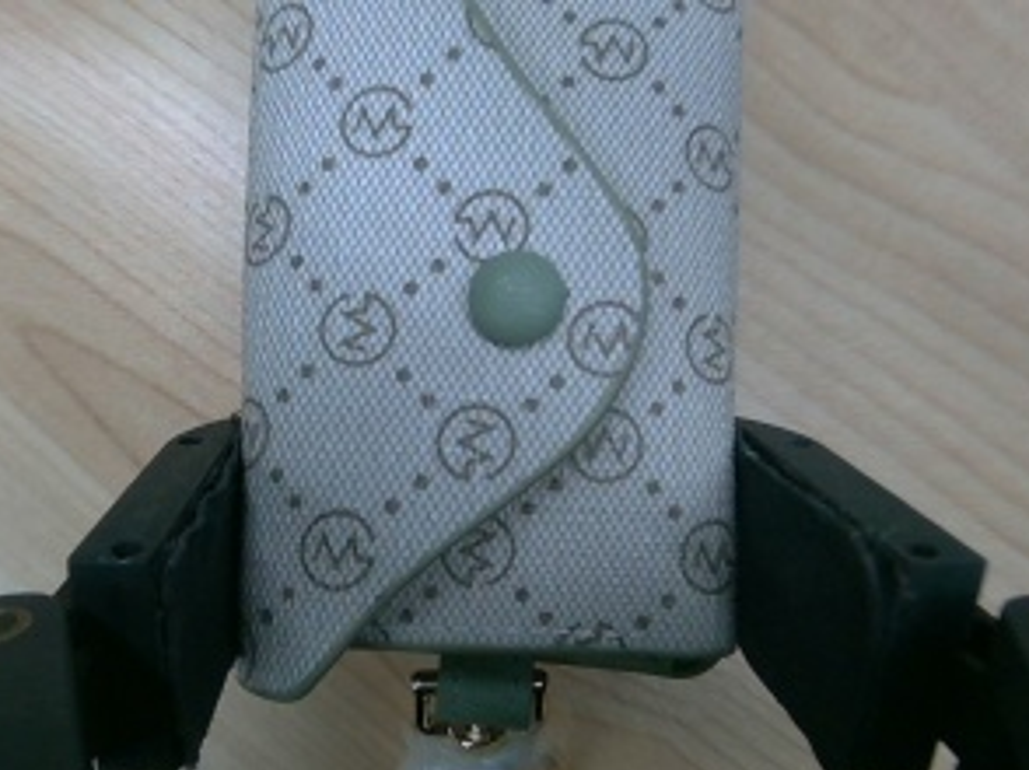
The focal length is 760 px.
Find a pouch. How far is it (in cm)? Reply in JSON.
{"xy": [491, 330], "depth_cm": 8.2}
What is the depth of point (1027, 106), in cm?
13.6
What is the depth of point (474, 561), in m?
0.09
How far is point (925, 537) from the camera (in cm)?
6.8
